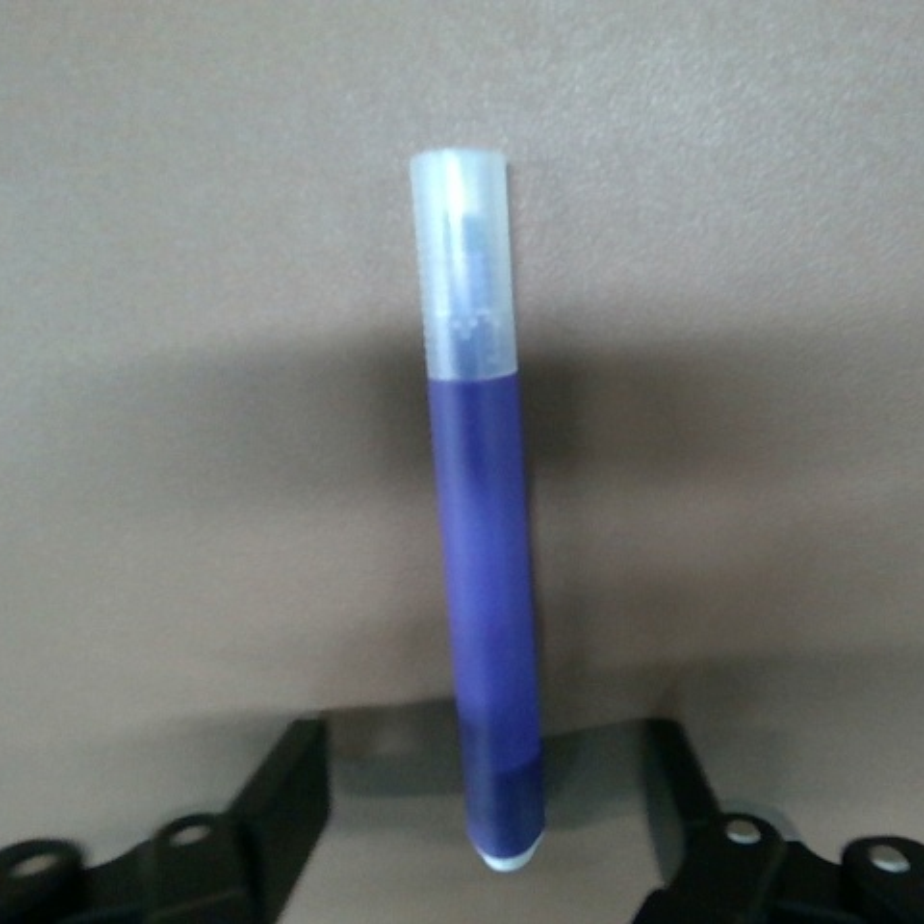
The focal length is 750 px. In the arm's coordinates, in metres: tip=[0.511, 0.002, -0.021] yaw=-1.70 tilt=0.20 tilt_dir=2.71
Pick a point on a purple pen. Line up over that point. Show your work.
Purple pen: pixel (486, 636)
Where the gripper would land: (482, 752)
Offset right in the image ≈ 0.005 m
Offset up in the image ≈ 0.039 m
Image right, in the arm's axes = (cos(yaw), sin(yaw)) = (cos(-1.70), sin(-1.70)) = (-0.129, -0.992)
Image up, in the arm's axes = (-sin(yaw), cos(yaw)) = (0.992, -0.129)
Move = offset right × image right + offset up × image up = 0.005 × (-0.129, -0.992) + 0.039 × (0.992, -0.129) = (0.038, -0.010) m
Target = tip + move = (0.511, 0.002) + (0.038, -0.010) = (0.549, -0.008) m
Distance to move = √(0.038² + (-0.010)²) = 0.039 m
Lined up to begin with (within 0.02 m)? 0.039 ≥ 0.02, so no
